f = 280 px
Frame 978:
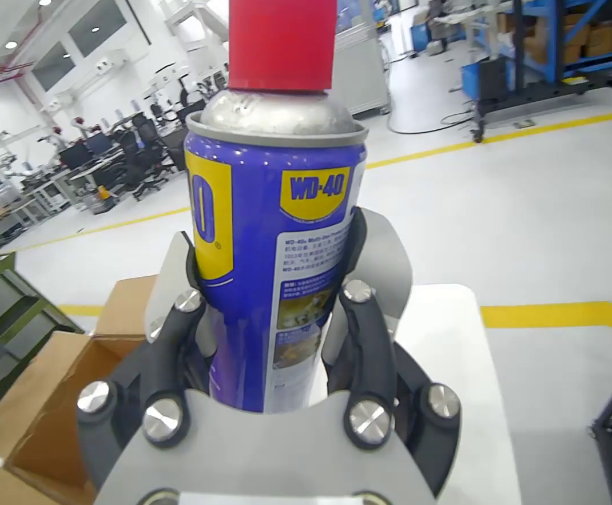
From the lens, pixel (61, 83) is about 513.3 centimetres away.
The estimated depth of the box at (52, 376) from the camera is 44.6 centimetres.
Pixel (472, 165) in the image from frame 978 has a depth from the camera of 185.1 centimetres.
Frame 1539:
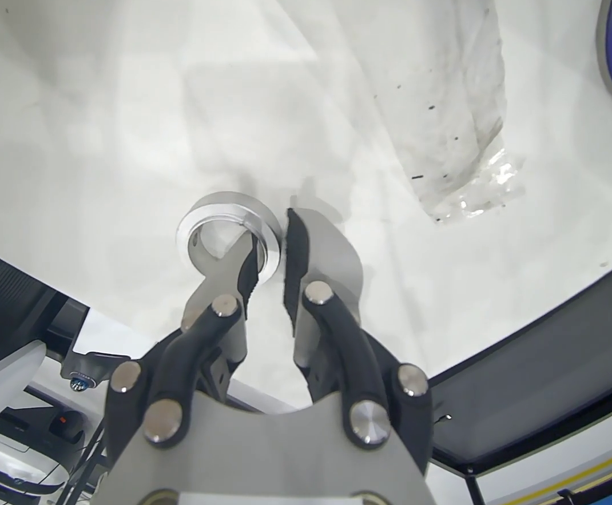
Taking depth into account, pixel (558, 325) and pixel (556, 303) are 39.2 centimetres apart.
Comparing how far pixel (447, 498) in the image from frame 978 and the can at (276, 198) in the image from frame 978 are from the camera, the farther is pixel (447, 498) in the image from frame 978.
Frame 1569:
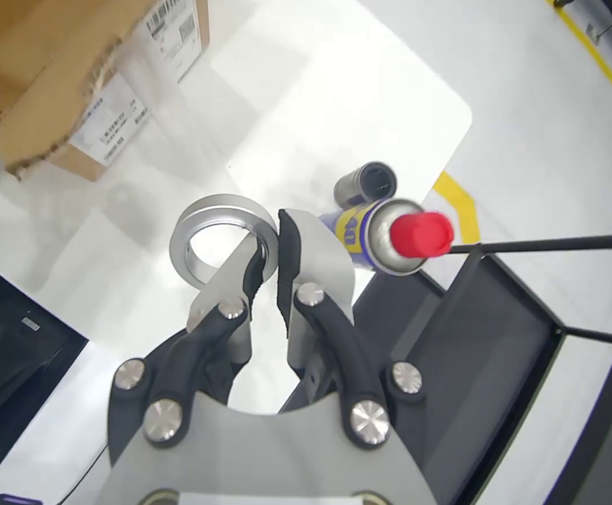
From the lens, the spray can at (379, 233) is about 21.3 centimetres away.
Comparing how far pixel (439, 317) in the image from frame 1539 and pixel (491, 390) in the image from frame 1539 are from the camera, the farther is pixel (491, 390) in the image from frame 1539.
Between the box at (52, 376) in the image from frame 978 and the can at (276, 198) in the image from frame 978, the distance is 64.0 centimetres.
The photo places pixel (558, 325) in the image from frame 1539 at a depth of 43.5 centimetres.
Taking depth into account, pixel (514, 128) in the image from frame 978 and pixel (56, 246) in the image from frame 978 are 574.9 centimetres apart.
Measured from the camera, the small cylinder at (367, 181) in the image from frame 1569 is 31.1 centimetres away.
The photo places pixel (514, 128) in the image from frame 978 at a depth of 201.1 centimetres.
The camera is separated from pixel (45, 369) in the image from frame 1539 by 106.6 centimetres.
